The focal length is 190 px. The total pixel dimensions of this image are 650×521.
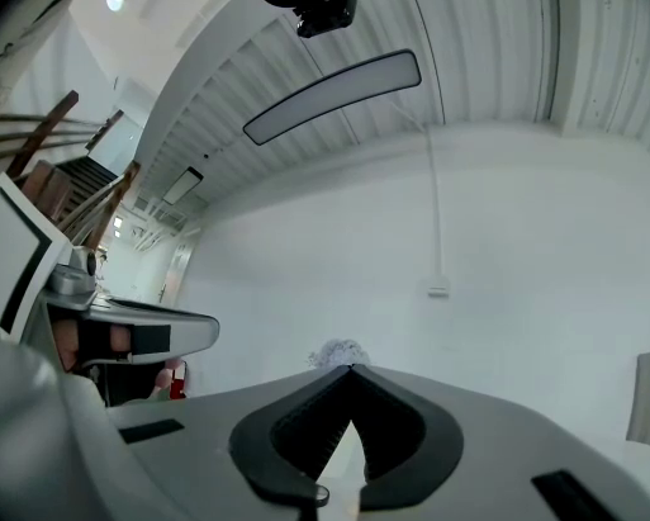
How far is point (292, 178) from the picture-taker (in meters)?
1.808

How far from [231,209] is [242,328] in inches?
63.35

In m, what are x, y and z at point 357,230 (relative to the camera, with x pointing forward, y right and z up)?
(1.117, 0.192, 0.182)

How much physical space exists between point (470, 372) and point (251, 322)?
1.317 m

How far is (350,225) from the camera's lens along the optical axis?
1.165 meters

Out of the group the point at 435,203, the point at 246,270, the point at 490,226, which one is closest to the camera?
the point at 490,226

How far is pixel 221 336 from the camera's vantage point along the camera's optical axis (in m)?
1.444

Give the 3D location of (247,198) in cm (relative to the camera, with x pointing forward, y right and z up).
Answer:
(217.6, -91.3, 72.7)

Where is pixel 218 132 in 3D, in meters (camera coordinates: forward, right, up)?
(1.663, -1.099, 1.285)

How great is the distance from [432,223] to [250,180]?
2.220 m

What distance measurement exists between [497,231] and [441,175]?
0.477 m

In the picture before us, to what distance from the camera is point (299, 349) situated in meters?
1.001

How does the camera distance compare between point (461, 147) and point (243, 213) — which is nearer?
point (461, 147)

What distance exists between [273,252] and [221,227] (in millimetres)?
1246

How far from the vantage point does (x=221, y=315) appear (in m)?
1.553

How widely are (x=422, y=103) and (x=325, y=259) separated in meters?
1.305

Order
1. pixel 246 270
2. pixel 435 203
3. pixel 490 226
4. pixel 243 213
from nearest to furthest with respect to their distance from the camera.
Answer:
1. pixel 490 226
2. pixel 435 203
3. pixel 246 270
4. pixel 243 213

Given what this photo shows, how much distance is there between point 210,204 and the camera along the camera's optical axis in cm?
295.6

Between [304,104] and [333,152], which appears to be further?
[333,152]

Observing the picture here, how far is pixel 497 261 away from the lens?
0.637m

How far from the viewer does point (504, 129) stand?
0.830 m

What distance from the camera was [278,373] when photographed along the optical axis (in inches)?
39.91

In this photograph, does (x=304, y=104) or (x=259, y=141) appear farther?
(x=259, y=141)
